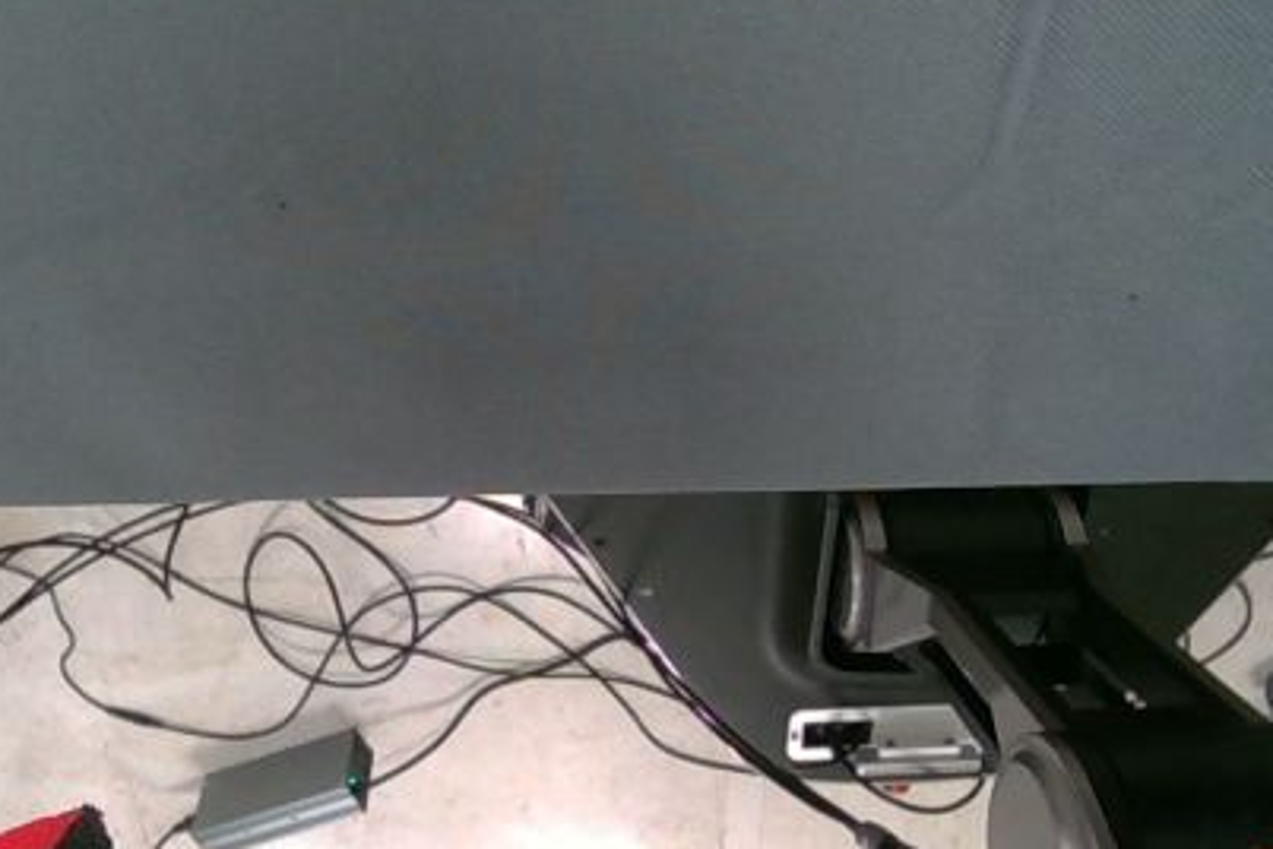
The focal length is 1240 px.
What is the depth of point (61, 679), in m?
1.410
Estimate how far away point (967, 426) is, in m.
0.245
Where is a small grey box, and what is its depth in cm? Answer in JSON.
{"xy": [308, 784], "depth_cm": 141.8}
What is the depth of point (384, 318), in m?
0.228
